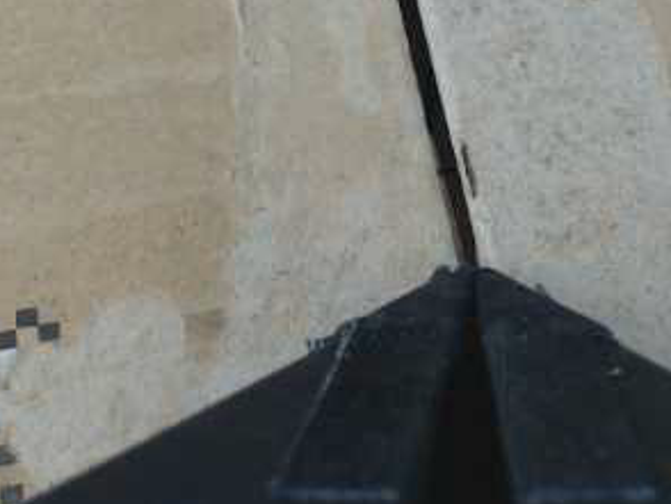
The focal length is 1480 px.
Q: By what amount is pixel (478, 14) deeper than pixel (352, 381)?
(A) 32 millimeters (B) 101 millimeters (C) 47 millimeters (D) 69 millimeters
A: D
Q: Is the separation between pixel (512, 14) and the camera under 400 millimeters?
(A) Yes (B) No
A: A
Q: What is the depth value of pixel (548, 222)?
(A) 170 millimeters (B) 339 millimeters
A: A
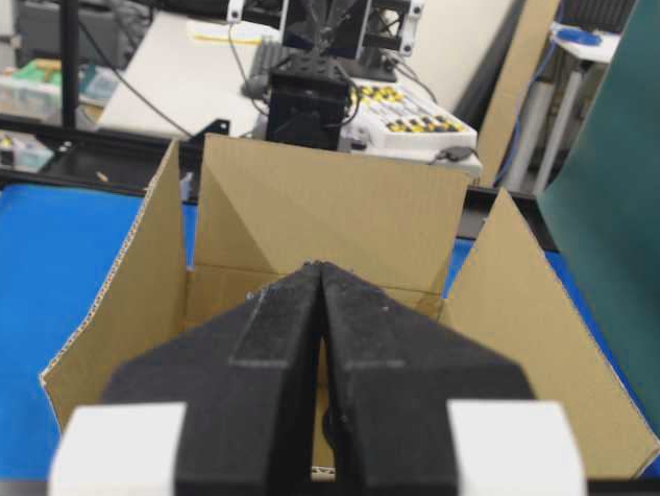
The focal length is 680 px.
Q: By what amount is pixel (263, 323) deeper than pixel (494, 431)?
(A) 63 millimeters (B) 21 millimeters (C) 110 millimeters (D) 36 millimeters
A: D
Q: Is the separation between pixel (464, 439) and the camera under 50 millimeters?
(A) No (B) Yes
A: A
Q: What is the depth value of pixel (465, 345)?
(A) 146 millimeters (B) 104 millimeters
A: B
